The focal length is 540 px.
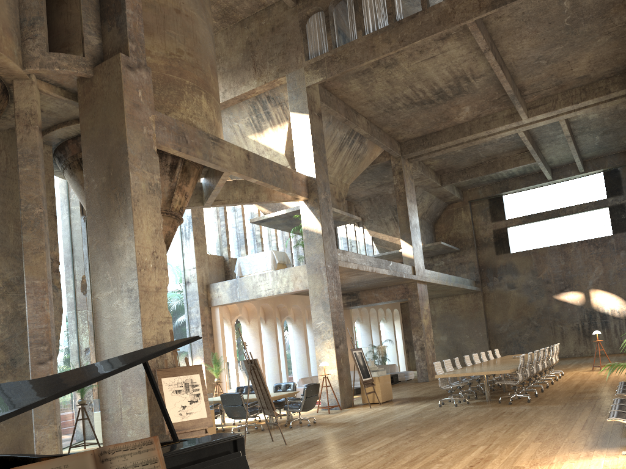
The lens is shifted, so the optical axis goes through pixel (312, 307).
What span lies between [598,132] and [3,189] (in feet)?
72.0

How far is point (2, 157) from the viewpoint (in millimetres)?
10162

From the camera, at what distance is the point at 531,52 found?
15294 millimetres

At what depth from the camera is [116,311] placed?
8.28 meters

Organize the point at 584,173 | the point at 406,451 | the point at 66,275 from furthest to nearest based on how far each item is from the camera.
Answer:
the point at 66,275
the point at 584,173
the point at 406,451

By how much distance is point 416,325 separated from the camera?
67.5 ft

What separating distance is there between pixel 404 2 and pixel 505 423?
53.7ft

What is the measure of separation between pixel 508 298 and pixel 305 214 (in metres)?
17.0

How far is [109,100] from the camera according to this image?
333 inches

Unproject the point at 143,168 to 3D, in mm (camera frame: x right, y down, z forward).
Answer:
(-2655, -2173, 8438)

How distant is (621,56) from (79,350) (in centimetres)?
1753

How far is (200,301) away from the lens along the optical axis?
54.6ft

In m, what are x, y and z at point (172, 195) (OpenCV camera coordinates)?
(-3.05, -2.41, 11.61)

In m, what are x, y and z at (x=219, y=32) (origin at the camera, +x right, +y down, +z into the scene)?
(-2.84, -8.37, 16.37)

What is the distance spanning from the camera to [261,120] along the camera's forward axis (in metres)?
16.5

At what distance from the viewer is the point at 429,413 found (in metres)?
11.5

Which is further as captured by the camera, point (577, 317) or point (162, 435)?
point (577, 317)

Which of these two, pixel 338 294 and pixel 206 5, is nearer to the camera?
pixel 206 5

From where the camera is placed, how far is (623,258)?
82.9 ft

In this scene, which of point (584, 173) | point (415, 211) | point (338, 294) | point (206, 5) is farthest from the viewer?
point (584, 173)

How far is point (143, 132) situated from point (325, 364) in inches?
287

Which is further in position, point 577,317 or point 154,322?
point 577,317

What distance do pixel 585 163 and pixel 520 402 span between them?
62.3ft
